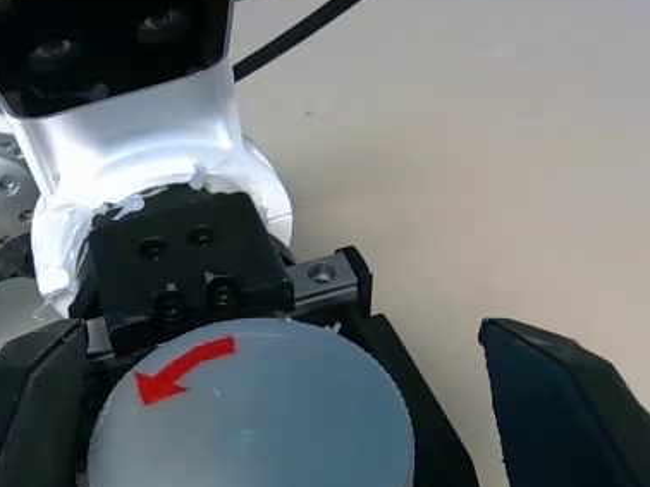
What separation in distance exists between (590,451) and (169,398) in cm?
6.1

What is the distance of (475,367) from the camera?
30.1cm

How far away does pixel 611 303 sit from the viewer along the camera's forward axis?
32.2 cm

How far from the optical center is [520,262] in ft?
1.139

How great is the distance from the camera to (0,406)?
0.277ft

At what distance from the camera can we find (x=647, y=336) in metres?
0.306

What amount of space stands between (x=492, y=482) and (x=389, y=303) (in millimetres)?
101

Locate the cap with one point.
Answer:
(250,451)

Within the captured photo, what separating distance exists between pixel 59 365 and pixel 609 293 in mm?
283

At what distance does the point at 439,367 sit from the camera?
11.86 inches

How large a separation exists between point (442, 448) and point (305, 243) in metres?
0.254

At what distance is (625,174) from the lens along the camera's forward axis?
1.279ft

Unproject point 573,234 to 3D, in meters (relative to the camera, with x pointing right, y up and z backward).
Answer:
(0.122, 0.003, -0.359)

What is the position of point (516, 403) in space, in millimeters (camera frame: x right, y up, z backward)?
(30, -26, -112)

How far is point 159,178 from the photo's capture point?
0.160 meters
